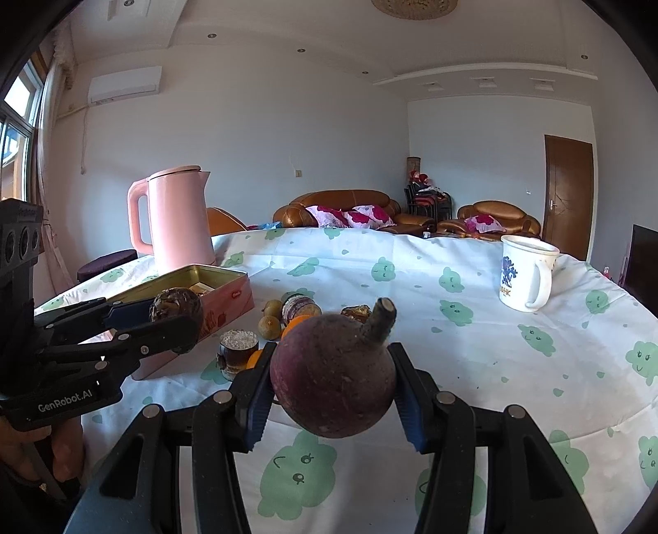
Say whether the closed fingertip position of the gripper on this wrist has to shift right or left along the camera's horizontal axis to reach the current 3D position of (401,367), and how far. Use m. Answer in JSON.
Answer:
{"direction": "right", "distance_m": 0.027}

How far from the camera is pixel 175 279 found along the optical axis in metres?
0.36

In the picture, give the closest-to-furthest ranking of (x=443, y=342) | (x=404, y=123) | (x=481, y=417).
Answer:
(x=481, y=417) < (x=443, y=342) < (x=404, y=123)

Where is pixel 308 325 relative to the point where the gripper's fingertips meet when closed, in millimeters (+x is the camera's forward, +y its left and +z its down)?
(-37, 10, -21)

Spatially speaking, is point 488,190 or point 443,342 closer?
point 443,342

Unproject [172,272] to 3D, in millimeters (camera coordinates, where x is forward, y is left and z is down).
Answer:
(353, 259, -17)

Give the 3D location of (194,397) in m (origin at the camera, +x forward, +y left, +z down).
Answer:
(0.176, 0.117, 0.097)

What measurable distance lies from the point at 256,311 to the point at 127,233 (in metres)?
2.41

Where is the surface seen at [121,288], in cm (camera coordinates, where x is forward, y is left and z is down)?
(41.8, 46.9, 1.1)

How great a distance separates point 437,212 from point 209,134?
135.04 inches

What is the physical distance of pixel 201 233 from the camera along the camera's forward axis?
1.529 ft

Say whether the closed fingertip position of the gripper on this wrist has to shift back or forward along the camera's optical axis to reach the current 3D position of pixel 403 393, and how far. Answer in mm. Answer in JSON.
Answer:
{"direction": "back", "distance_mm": 43}

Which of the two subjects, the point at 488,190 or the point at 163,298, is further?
the point at 488,190

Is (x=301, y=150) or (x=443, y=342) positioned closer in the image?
(x=443, y=342)

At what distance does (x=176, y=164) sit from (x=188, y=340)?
2.62 meters

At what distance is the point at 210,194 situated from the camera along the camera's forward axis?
2293 millimetres

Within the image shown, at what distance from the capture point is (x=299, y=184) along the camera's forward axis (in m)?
2.97

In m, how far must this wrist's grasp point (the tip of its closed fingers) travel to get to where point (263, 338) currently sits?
0.16

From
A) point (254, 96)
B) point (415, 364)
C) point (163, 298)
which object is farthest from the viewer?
point (254, 96)

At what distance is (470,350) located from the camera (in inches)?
8.89

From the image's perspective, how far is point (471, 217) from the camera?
10.466 ft

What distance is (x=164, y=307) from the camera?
0.13 metres

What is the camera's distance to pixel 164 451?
0.05 meters

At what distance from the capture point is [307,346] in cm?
8.4

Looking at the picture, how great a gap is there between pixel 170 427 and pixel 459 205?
460.2 cm

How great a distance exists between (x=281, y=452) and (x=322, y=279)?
1.032ft

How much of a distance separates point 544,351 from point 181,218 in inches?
24.13
